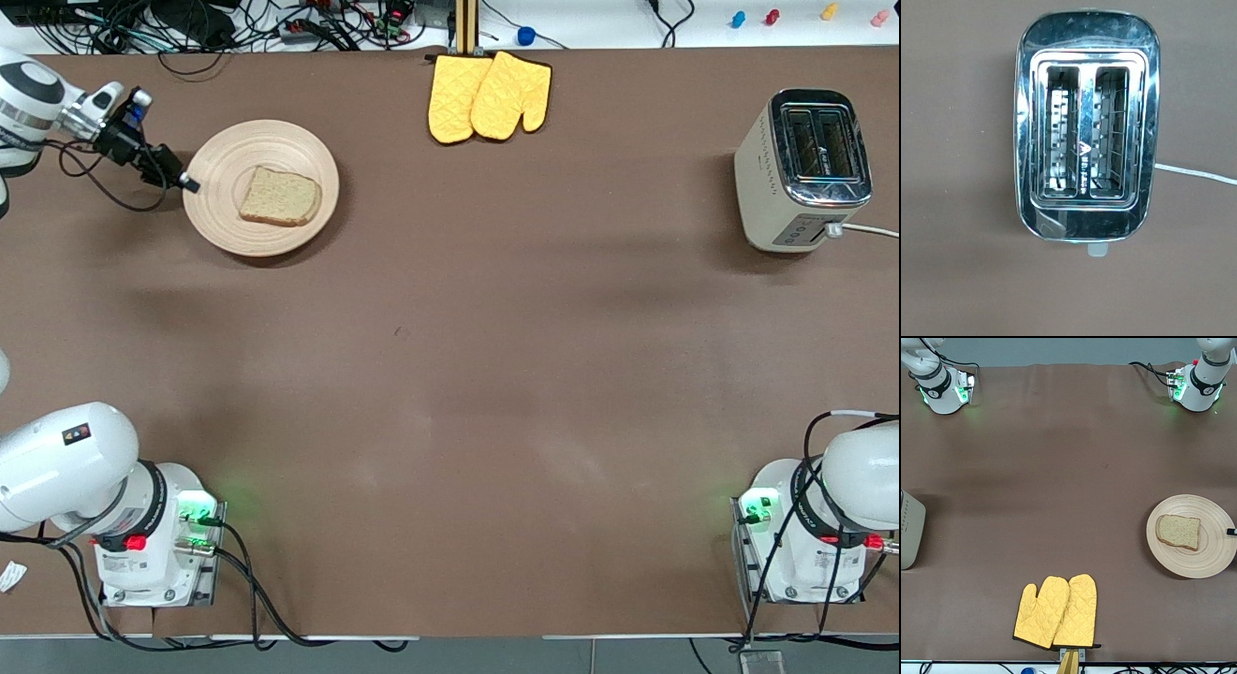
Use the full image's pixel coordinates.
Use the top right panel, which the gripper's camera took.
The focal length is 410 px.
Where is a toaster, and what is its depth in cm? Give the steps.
Pixel: (1087, 125)
Opposite edges: (1082, 242), (1089, 11)
Span in the image = √((1089 − 1082)² + (242 − 11)²) = 231 px
Physical span ≈ 24.4 cm
Distance from the camera = focal length × physical span ÷ span in the image = 410 × 24.4 ÷ 231 = 43.3 cm
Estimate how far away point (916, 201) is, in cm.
65.1
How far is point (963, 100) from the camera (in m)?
0.61
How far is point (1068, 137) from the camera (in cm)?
47.0
